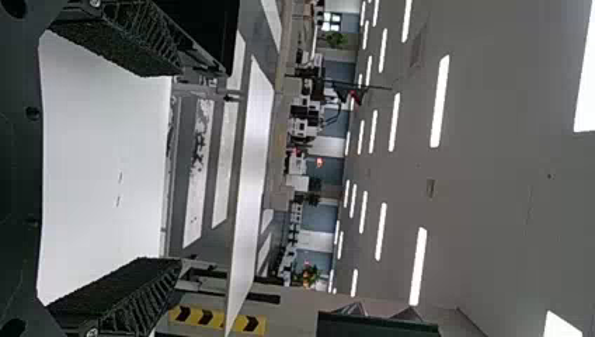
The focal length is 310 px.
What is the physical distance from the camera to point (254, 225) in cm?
168.0

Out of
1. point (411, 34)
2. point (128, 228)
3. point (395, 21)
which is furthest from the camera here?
point (395, 21)

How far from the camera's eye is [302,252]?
12983mm

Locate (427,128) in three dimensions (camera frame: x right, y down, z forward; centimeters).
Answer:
(201.9, -60.3, 472.9)

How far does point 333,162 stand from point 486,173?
965.9 centimetres

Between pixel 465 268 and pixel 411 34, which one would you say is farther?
pixel 411 34

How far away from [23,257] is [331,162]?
12.593 metres

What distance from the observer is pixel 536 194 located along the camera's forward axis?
225.0cm

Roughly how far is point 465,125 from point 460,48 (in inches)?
43.18

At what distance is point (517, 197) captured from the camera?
2.456m

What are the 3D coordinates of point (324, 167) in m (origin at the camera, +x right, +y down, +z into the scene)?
(1.127, 0.028, 12.658)

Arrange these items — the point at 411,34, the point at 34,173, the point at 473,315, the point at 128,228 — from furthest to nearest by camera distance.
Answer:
the point at 411,34, the point at 473,315, the point at 128,228, the point at 34,173

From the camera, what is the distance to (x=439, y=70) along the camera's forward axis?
444.1 cm

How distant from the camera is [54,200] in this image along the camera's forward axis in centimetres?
34.9

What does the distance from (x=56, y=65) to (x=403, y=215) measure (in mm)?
5511

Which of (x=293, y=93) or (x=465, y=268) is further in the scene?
(x=293, y=93)

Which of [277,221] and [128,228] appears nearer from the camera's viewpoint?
[128,228]

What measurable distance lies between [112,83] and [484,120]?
3.467 m

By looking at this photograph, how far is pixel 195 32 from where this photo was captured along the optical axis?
473 millimetres

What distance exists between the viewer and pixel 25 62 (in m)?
0.117

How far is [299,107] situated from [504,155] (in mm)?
7220

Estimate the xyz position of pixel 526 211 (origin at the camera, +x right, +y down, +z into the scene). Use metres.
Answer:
(1.770, 0.342, 2.328)

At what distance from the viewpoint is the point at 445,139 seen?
157.89 inches
